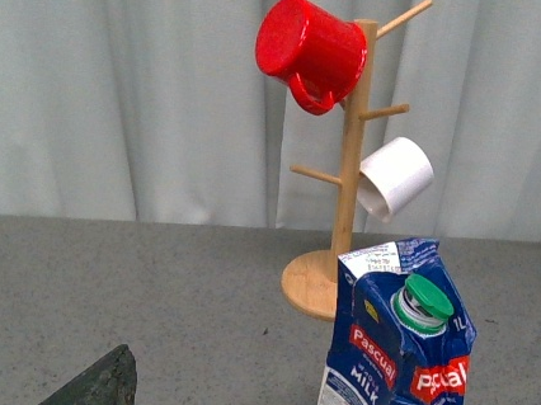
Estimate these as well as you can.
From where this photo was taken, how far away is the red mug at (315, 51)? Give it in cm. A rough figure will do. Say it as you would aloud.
Forty centimetres
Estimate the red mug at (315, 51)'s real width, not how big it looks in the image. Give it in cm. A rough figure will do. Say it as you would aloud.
Nine centimetres
